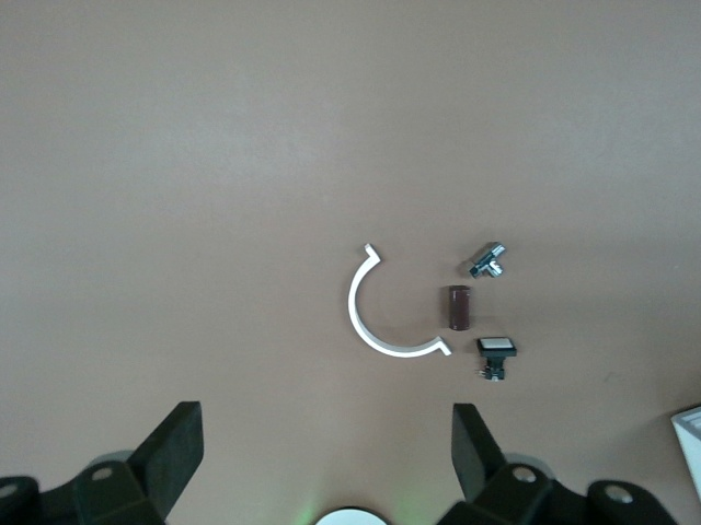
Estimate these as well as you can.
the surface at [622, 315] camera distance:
616 millimeters.
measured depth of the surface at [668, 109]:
558 millimeters.
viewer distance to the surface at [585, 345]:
628 millimeters.
